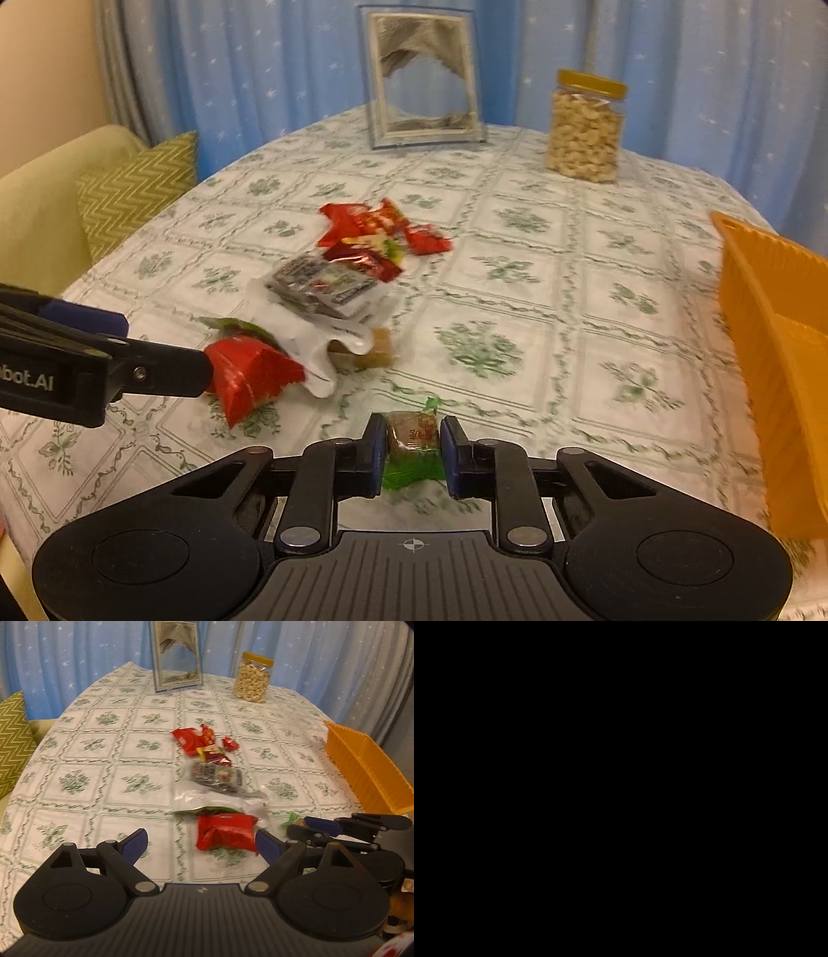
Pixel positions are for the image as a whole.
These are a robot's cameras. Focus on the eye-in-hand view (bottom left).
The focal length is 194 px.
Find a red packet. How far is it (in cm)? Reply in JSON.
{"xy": [226, 832], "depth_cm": 17.8}
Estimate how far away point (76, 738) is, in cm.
29.2
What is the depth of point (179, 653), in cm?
42.7
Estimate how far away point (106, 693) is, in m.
0.433
